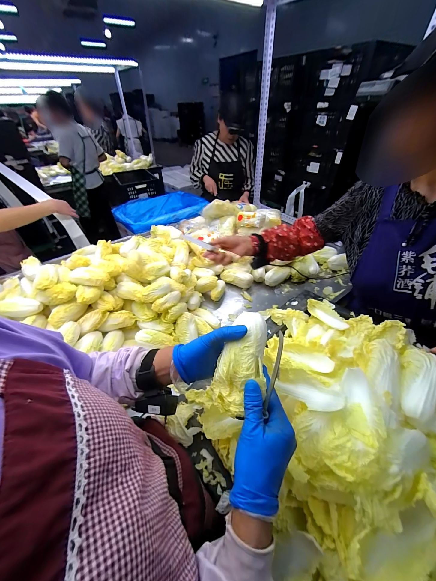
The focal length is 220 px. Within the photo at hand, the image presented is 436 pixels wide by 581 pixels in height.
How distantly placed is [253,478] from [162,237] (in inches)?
42.27

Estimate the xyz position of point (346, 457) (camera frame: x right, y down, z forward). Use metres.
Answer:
(0.175, 0.227, 0.295)

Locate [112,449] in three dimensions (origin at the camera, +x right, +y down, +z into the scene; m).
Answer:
(-0.099, 0.150, 0.205)

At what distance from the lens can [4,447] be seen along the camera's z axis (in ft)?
0.510

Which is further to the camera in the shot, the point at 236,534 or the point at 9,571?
the point at 236,534

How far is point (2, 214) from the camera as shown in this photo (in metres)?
1.015

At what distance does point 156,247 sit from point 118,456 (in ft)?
2.819

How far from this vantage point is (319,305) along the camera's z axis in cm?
66.4

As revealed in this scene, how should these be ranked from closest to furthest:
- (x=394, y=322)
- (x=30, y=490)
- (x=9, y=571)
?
(x=9, y=571)
(x=30, y=490)
(x=394, y=322)

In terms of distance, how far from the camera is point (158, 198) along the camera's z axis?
6.501ft

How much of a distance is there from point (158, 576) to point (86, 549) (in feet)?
0.219

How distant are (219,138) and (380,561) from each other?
6.719 ft

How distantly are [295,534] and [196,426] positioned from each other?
0.704ft

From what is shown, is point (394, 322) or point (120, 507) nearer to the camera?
point (120, 507)

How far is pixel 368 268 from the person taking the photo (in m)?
0.651

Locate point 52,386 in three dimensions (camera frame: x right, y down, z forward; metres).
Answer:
(-0.162, 0.094, 0.213)

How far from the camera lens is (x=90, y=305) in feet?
2.391

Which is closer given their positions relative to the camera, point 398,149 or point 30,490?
point 30,490

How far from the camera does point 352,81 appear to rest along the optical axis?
4.090 feet

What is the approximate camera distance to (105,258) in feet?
2.753

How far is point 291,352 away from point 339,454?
10.08 inches

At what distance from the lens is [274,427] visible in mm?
273

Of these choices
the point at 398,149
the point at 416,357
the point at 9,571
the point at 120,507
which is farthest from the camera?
the point at 398,149
